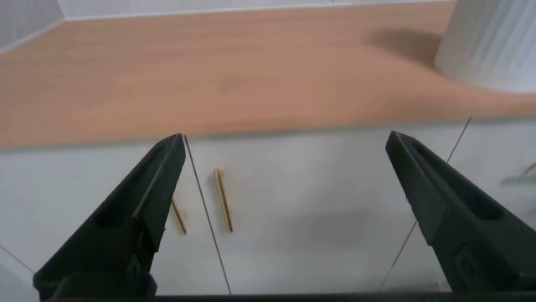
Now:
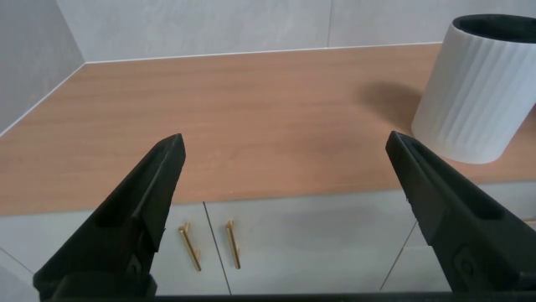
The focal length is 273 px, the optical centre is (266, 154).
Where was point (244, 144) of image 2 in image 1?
[237, 79]
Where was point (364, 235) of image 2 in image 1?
[379, 192]
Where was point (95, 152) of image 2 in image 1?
[60, 89]
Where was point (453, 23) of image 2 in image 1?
out of view
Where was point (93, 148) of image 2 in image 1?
[58, 85]
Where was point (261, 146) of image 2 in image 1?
[257, 81]
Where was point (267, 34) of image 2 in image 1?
out of view
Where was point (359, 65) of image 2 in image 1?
[368, 18]
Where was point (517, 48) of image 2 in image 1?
out of view
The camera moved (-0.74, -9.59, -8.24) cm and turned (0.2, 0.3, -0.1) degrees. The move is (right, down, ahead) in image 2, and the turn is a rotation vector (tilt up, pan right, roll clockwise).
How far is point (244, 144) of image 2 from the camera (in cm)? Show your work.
Match in image 1: (237, 79)
Lens distortion: small
With the camera's turn undone = (237, 79) rotated by (-0.2, -0.3, 0.1) degrees = (236, 80)
Parallax in y = 80 - 144 = -64 px
Pixels from centre = 80 - 154 = -74 px
Depth = (focal length × move down - pixels from centre × move ahead) / parallax = (273 × (-9.59) - (-74) × (-8.24)) / (-64) = (-2618.07 - 609.76) / (-64) = -3227.83 / (-64) = 50.4 cm
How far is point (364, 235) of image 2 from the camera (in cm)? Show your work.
Match in image 1: (379, 192)
Lens distortion: small
With the camera's turn undone = (379, 192) rotated by (-0.2, -0.3, 0.1) degrees = (377, 193)
Parallax in y = 193 - 235 = -42 px
Pixels from centre = 193 - 154 = 39 px
Depth = (focal length × move down - pixels from centre × move ahead) / parallax = (273 × (-9.59) - 39 × (-8.24)) / (-42) = (-2618.07 - (-321.36)) / (-42) = -2296.71 / (-42) = 54.7 cm
